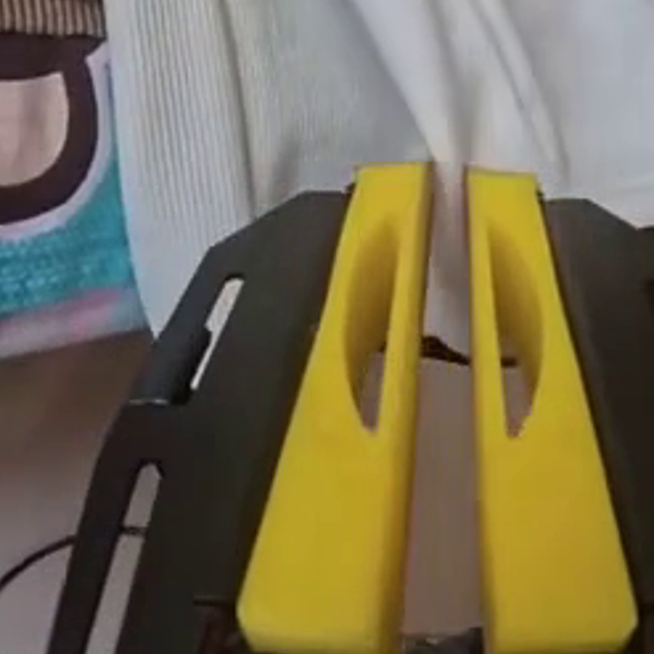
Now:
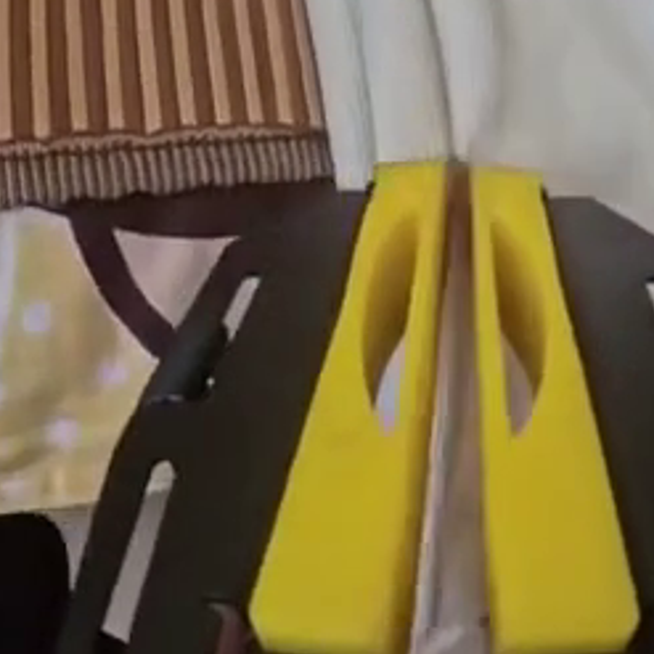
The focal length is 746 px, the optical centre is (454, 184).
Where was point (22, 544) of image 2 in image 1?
out of view
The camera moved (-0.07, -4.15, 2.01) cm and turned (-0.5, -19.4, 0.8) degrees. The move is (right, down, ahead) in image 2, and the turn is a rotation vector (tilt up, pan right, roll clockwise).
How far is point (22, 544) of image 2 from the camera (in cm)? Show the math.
In image 1: out of view, so can't triangulate
Estimated depth ~ 28.6 cm
